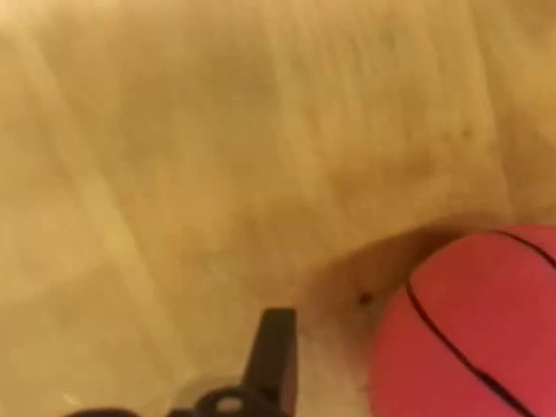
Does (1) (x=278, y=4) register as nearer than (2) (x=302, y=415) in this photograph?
Yes

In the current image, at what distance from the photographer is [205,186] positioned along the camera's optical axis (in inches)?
10.53

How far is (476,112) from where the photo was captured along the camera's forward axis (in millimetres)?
291

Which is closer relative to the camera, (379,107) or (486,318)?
(486,318)

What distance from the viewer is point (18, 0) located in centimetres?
23.4

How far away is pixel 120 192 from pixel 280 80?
0.070 meters

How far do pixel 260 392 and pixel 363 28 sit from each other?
179 millimetres

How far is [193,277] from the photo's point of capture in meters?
0.276

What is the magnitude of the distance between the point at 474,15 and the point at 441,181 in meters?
0.068

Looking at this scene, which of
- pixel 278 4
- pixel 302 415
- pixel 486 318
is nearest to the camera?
pixel 486 318

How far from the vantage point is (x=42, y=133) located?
0.247 metres

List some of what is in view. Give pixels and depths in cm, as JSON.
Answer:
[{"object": "ball", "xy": [527, 357], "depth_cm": 21.0}]

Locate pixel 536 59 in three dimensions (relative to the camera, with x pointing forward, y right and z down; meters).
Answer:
(0.292, 0.109, -0.063)

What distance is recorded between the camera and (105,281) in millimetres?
267

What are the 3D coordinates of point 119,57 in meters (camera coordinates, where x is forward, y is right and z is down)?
(0.247, -0.052, -0.050)

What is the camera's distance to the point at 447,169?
11.63 inches

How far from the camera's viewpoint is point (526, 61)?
0.291 metres
